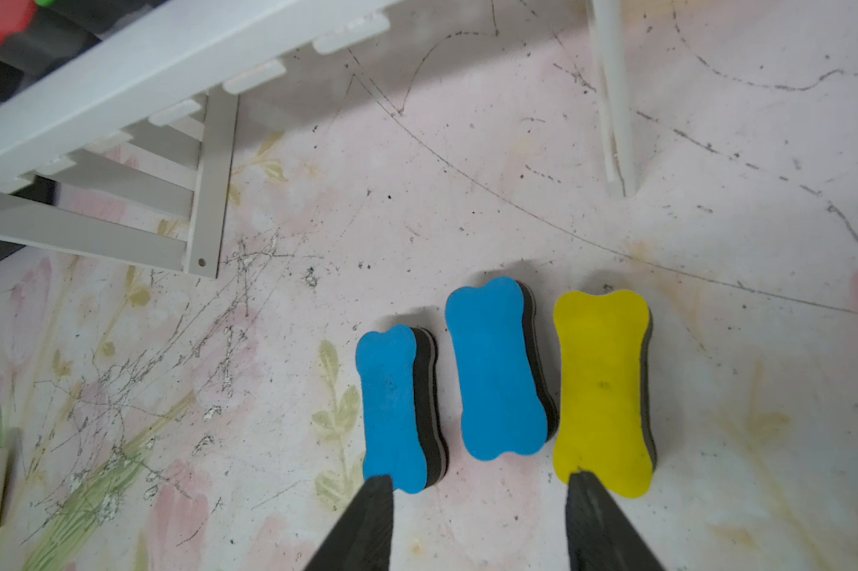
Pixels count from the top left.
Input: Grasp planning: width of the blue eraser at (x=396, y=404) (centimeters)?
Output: 3.5 centimeters
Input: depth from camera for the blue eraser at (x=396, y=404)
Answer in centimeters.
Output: 19.3 centimeters
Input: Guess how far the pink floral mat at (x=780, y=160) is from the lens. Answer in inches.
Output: 6.5 inches
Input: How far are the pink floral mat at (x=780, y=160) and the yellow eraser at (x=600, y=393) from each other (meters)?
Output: 0.115 meters
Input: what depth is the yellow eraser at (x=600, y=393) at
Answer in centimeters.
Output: 15.6 centimeters
